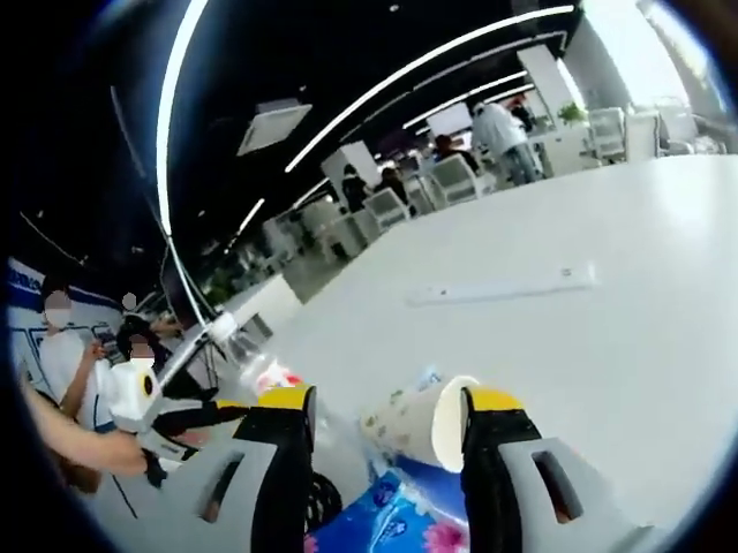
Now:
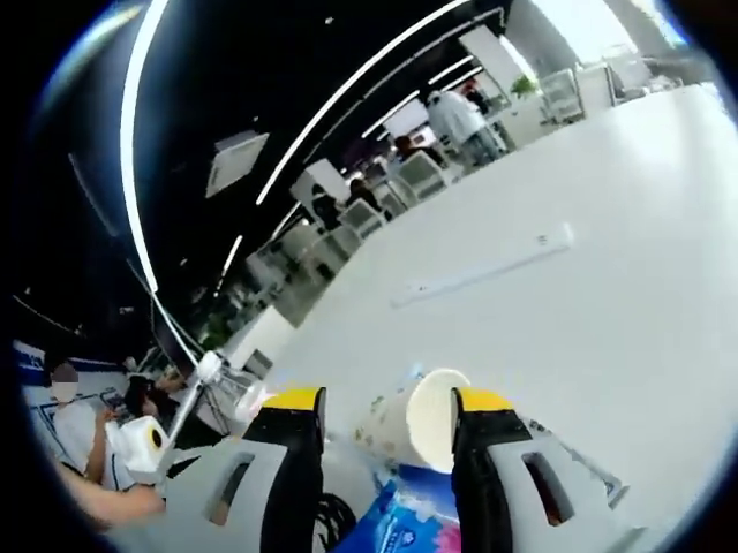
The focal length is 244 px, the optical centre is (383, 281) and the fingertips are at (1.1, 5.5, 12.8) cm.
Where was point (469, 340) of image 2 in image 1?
[484, 353]
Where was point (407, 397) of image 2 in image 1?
[435, 397]
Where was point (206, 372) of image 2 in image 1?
[221, 333]
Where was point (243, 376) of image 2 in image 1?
[246, 338]
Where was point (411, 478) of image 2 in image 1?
[415, 473]
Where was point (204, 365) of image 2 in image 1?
[219, 326]
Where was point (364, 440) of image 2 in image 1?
[377, 429]
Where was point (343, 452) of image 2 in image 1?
[342, 438]
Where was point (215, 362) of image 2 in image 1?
[231, 325]
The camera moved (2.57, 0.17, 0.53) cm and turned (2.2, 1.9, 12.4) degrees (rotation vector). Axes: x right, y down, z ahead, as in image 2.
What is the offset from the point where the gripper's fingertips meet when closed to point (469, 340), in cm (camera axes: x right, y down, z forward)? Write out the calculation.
Same point in image 1: (484, 353)
Lens distortion: too large to triangulate
Depth by eye ≈ 24.0 cm
Right of the camera ≈ 9.1 cm
Down from the camera ≈ 6.2 cm
Offset = (right, down, depth) − fingertips = (9.1, 6.2, 24.0) − (1.1, 5.5, 12.8) = (8.0, 0.7, 11.2) cm
Between the fingers? no
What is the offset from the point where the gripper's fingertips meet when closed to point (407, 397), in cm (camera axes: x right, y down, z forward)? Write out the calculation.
Same point in image 1: (435, 397)
Lens distortion: too large to triangulate
Depth by eye ≈ 12.1 cm
Right of the camera ≈ 1.3 cm
Down from the camera ≈ 6.3 cm
Offset = (right, down, depth) − fingertips = (1.3, 6.3, 12.1) − (1.1, 5.5, 12.8) = (0.2, 0.8, -0.7) cm
Between the fingers? yes
